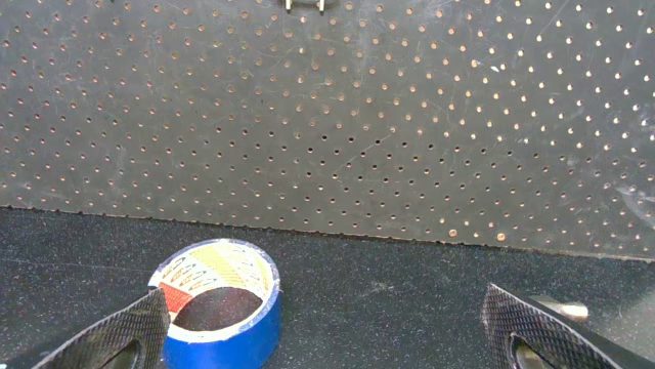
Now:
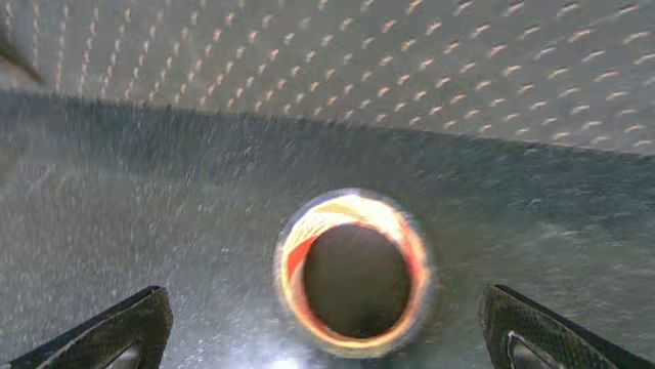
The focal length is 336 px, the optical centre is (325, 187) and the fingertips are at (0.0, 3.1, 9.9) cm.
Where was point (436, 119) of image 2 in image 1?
[297, 218]
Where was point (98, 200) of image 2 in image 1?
out of view
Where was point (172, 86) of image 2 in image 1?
[91, 192]
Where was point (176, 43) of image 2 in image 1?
[108, 157]
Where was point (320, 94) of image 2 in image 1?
[212, 199]
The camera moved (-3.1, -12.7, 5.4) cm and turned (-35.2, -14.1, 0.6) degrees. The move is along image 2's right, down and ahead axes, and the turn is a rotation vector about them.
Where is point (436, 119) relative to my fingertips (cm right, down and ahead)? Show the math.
In image 1: (297, 218)
Lens distortion: small
Corrected for the turn = (297, 218) rotated by (35.2, 14.1, -0.6) degrees = (384, -9)
Disparity in y = -9 - 119 = -128 px
Pixels from centre = -9 - 187 = -196 px
Depth = (focal length × move down - pixels from centre × move ahead) / disparity = (336 × (-12.7) - (-196) × 5.4) / (-128) = (-4267.2 - (-1058.4)) / (-128) = -3208.8 / (-128) = 25.1 cm
Right of the camera = (x - centre x) × depth / focal length = (436 - 325) × 25.1 / 336 = 8.3 cm
Down from the camera = (y - centre y) × depth / focal length = (119 - 187) × 25.1 / 336 = -5.1 cm
From the fingertips = (right, down, depth) - fingertips = (8.3, -5.1, 25.1) - (0.0, 3.1, 9.9) = (8.3, -8.2, 15.2) cm
Between the fingers? no
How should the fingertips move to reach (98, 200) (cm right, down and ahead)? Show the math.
In image 1: out of view, so can't triangulate
Depth by eye ≈ 28.1 cm
Right of the camera = (x - centre x) × depth / focal length = (98 - 325) × 28.1 / 336 = -19.0 cm
Down from the camera = (y - centre y) × depth / focal length = (200 - 187) × 28.1 / 336 = 1.1 cm
From the fingertips = (right, down, depth) - fingertips = (-19.0, 1.1, 28.1) - (0.0, 3.1, 9.9) = (-19.0, -2.0, 18.2) cm
Between the fingers? no
